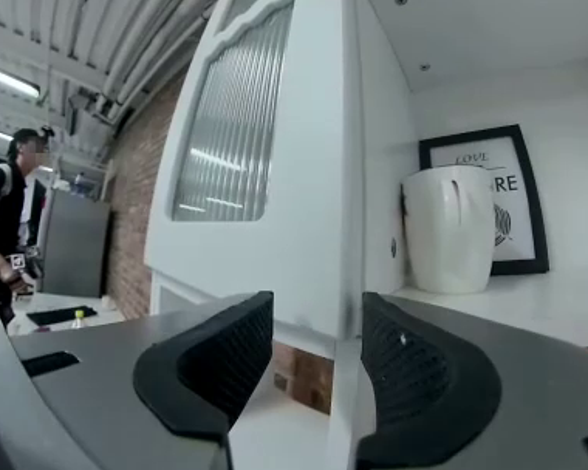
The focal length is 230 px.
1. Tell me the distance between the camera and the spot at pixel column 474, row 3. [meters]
0.14 m.
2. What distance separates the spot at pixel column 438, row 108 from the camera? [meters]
0.29 m.
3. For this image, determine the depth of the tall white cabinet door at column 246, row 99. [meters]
0.20 m.
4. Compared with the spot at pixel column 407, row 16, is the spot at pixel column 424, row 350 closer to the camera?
Yes.
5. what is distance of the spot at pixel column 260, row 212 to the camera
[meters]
0.16 m.
